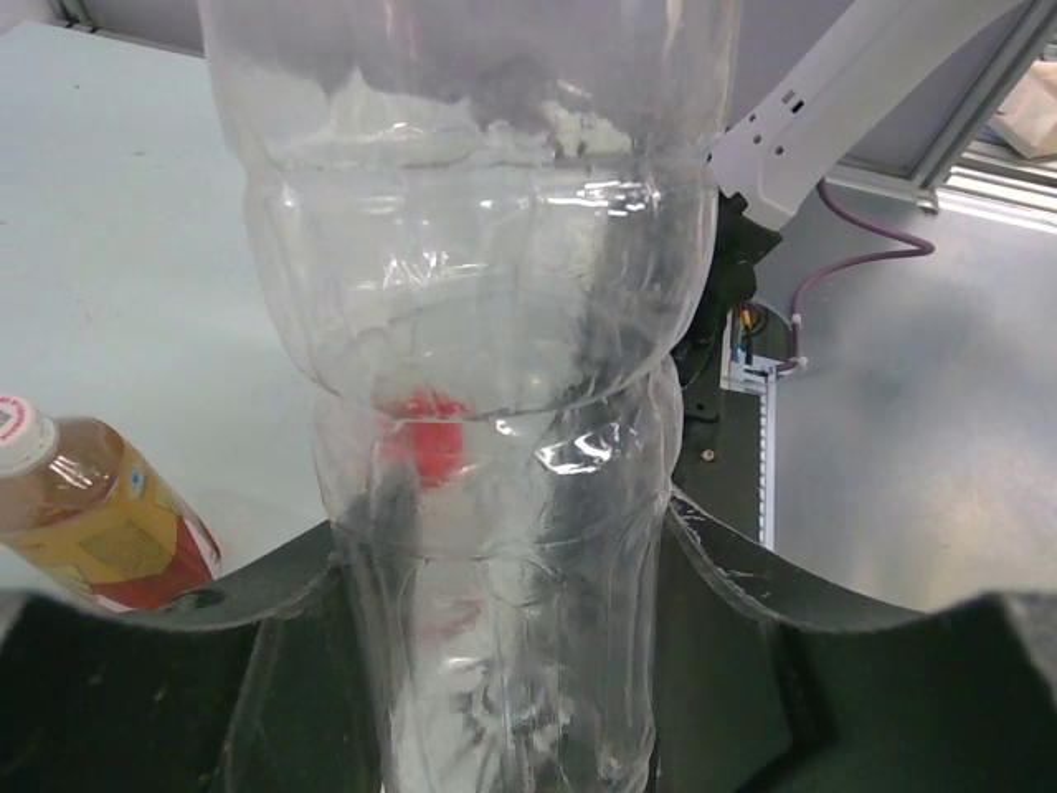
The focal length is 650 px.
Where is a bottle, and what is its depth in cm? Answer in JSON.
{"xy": [90, 512], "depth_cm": 29.6}
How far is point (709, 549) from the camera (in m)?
0.095
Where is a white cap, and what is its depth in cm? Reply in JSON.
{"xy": [27, 430], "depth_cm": 26.5}
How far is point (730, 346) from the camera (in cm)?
56.1
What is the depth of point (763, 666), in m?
0.064
